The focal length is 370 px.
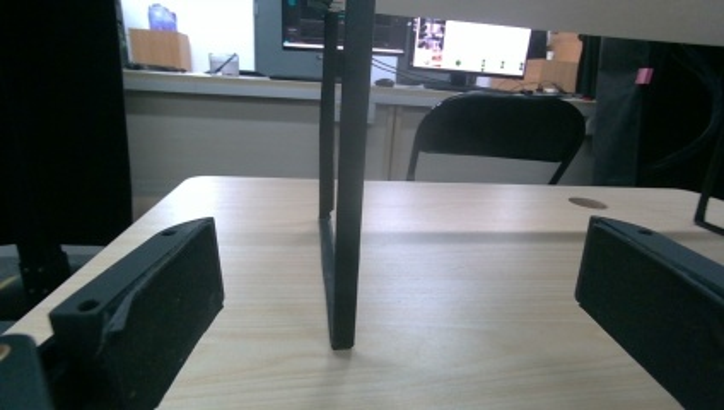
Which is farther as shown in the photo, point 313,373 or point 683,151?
point 683,151

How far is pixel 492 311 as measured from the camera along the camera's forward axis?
0.257m

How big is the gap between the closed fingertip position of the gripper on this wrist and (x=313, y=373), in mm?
121

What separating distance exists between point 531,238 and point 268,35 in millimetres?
4252

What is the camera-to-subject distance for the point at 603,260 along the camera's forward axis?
0.285 feet

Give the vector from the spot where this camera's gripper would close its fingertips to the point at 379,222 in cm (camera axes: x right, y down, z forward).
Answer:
(0.9, 1.2, 28.5)

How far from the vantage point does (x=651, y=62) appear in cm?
125.3

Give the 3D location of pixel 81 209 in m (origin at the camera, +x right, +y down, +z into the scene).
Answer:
(-0.875, 0.013, 1.140)

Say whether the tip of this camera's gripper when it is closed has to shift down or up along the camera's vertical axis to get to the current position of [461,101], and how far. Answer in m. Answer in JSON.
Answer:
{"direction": "up", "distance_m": 0.257}

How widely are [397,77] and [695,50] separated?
115.6 centimetres

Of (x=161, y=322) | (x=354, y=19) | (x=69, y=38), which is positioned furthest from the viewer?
(x=69, y=38)

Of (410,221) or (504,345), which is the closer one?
(504,345)

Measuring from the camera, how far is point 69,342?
54 millimetres

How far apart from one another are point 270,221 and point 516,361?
26.2cm

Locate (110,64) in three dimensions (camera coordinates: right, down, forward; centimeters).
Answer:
(-74.3, -41.5, 107.9)

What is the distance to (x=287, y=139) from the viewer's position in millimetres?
1521

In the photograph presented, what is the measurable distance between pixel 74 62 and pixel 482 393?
52.32 inches

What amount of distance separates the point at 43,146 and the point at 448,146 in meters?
1.157

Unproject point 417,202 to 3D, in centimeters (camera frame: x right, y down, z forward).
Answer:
(6.9, -0.3, 47.2)

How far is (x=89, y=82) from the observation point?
1.070m

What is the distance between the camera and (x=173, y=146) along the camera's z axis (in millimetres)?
1471

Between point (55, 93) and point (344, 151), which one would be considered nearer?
point (344, 151)

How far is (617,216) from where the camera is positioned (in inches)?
18.53

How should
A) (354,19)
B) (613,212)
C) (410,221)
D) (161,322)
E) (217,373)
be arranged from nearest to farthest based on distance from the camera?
(161,322) → (354,19) → (217,373) → (410,221) → (613,212)

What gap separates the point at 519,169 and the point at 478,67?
1.793 feet

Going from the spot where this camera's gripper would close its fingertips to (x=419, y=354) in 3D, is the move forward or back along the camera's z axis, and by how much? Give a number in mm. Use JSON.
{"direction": "forward", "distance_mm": 100}

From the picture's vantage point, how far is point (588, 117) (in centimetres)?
168.3
